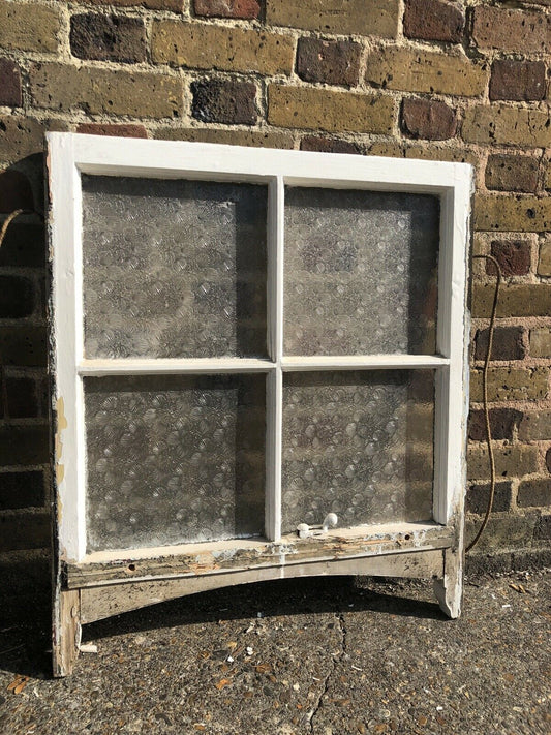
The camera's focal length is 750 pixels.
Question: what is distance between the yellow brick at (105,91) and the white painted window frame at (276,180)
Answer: 27.4cm

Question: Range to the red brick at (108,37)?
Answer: 103.7cm

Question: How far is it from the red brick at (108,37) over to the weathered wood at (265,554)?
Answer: 75.1cm

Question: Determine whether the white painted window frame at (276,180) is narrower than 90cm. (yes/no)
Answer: Yes

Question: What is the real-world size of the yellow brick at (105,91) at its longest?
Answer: 21.1cm

